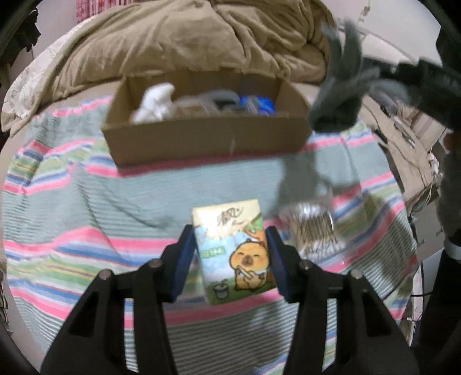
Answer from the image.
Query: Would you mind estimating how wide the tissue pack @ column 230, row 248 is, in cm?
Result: 4.1 cm
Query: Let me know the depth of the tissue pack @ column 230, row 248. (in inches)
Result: 3.9 in
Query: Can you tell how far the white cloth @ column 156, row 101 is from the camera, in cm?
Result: 19.3 cm
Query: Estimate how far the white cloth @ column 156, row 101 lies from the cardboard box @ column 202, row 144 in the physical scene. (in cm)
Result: 8.9 cm
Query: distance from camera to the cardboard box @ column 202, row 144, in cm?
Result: 18.8 cm
